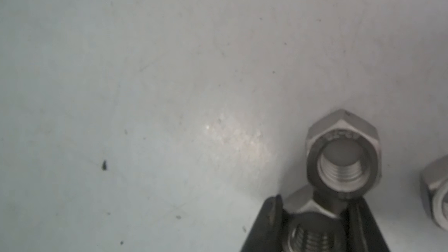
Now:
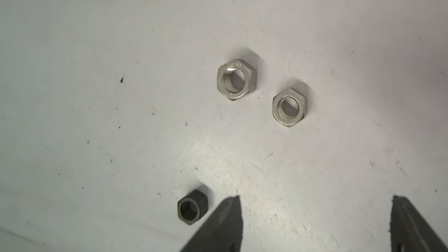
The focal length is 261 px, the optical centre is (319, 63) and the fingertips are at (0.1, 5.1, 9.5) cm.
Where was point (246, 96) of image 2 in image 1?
[370, 187]
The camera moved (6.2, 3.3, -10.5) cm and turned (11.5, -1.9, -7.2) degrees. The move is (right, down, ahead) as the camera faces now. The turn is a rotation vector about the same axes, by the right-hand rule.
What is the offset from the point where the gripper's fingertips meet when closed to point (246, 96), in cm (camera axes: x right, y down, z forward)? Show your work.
In image 1: (370, 187)
Lens distortion: small
With the camera's turn undone = (370, 187) rotated by (-11.5, 1.9, 7.2) degrees = (365, 267)
Parallax in y = 267 - 96 = 171 px
Pixels from centre = 267 - 63 = 204 px
Depth = (focal length * move down - pixels from centre * move ahead) / parallax = (261 * 3.3 - 204 * (-10.5)) / 171 = (861.3 - (-2142)) / 171 = 3003.3 / 171 = 17.6 cm
Right of the camera = (x - centre x) * depth / focal length = (246 - 319) * 17.6 / 261 = -4.9 cm
Down from the camera = (y - centre y) * depth / focal length = (96 - 63) * 17.6 / 261 = 2.2 cm
From the fingertips = (right, down, depth) - fingertips = (-4.9, 2.2, 17.6) - (0.1, 5.1, 9.5) = (-5.0, -2.9, 8.1) cm
Would closing now pinch that exact spot? no
